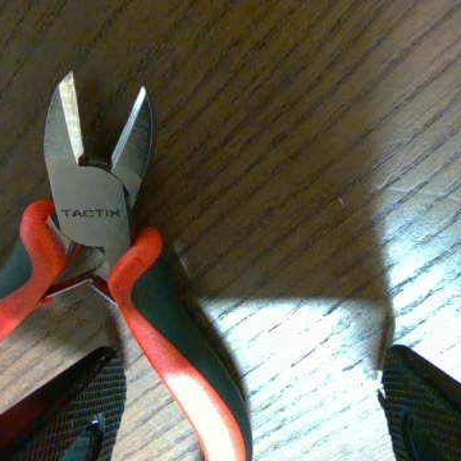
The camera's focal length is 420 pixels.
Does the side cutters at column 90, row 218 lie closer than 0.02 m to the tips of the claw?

No.

